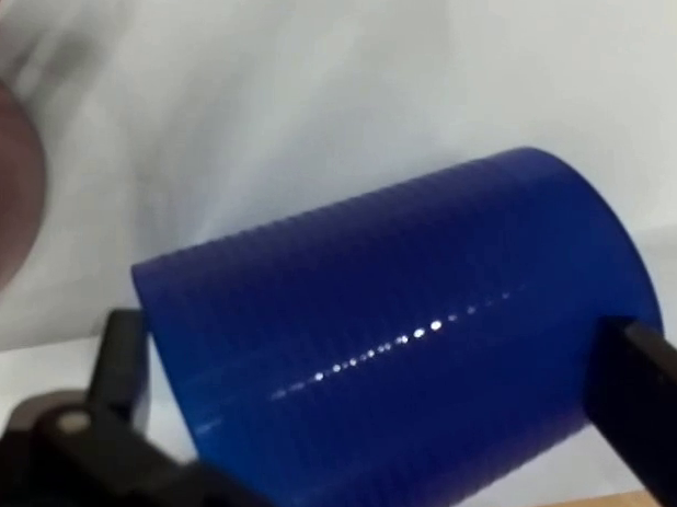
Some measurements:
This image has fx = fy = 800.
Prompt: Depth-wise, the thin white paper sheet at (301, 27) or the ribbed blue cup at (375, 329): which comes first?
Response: The ribbed blue cup is in front.

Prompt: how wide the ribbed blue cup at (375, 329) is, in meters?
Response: Maybe 0.064 m.

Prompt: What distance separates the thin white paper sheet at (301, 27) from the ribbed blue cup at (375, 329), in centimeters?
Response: 10.6 cm or so.

